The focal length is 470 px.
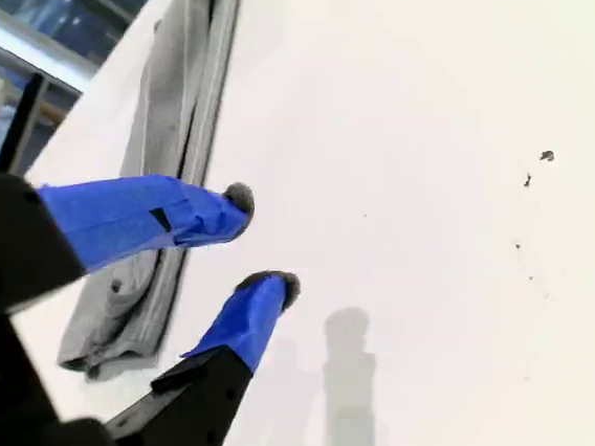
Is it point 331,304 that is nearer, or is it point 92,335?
point 331,304

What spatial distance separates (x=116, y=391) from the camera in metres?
0.285

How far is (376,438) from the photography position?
0.149 meters

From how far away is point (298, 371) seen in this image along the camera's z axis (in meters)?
0.185

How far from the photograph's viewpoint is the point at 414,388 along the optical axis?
14.6 cm

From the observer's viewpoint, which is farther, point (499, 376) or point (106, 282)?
point (106, 282)

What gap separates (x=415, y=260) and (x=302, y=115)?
0.130m

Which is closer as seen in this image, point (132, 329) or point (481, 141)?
point (481, 141)

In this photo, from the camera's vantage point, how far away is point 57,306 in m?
0.421

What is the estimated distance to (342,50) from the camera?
0.871ft

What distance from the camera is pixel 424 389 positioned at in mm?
144

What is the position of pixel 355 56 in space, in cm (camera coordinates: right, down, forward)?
(3.1, -8.8, 25.3)

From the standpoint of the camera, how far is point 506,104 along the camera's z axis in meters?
0.168

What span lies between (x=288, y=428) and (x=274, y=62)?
0.234 metres

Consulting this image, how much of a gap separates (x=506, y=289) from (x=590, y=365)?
0.100 feet

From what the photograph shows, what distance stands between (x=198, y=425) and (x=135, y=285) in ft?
0.773

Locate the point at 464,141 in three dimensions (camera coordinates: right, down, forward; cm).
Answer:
(6.2, -3.0, 17.4)

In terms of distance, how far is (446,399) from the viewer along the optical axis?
13.7cm

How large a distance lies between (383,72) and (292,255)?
9.8 centimetres

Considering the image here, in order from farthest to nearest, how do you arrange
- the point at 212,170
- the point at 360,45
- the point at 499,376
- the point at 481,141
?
1. the point at 212,170
2. the point at 360,45
3. the point at 481,141
4. the point at 499,376

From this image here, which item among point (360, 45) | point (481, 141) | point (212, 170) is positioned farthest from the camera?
point (212, 170)

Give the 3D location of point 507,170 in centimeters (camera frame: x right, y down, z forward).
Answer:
(6.9, -1.7, 15.5)

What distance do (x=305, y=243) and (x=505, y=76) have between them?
4.13 inches
